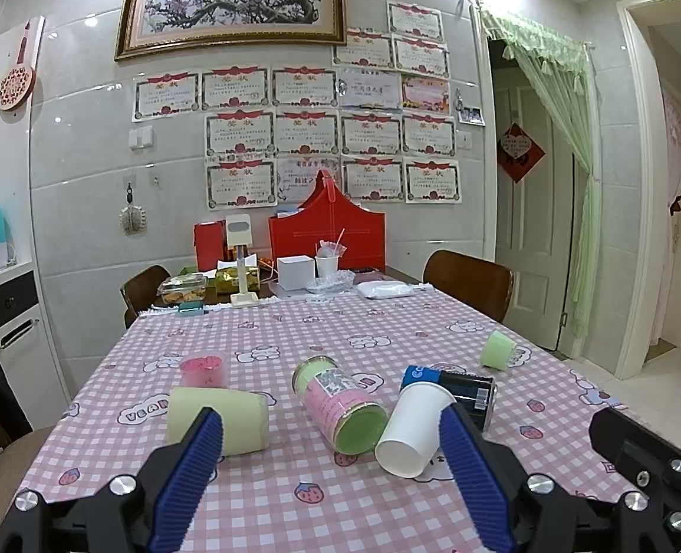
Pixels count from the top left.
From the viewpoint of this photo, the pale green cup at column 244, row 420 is 34.0 cm away.
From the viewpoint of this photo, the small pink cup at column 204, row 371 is 42.1 cm away.
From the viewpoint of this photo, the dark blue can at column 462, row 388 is 38.3 cm away.
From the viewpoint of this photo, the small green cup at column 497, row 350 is 52.3 cm away.
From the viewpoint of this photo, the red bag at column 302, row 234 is 126.9 cm away.
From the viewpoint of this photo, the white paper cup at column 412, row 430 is 32.2 cm away.
